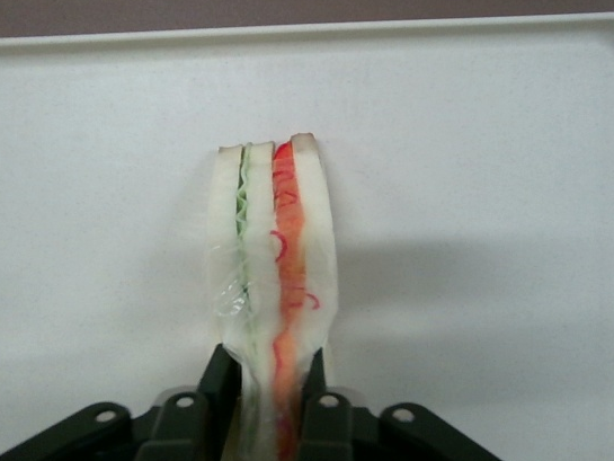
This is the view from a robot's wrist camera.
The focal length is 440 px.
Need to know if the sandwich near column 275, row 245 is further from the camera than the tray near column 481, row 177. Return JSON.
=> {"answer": false}
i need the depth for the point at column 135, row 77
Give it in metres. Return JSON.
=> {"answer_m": 0.202}
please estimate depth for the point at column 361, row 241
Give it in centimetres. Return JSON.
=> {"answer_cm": 21.6}
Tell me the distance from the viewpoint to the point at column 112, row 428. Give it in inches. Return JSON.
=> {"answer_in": 4.1}
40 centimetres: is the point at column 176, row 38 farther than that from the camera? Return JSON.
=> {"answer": false}
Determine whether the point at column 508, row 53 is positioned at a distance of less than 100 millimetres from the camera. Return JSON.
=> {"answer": false}
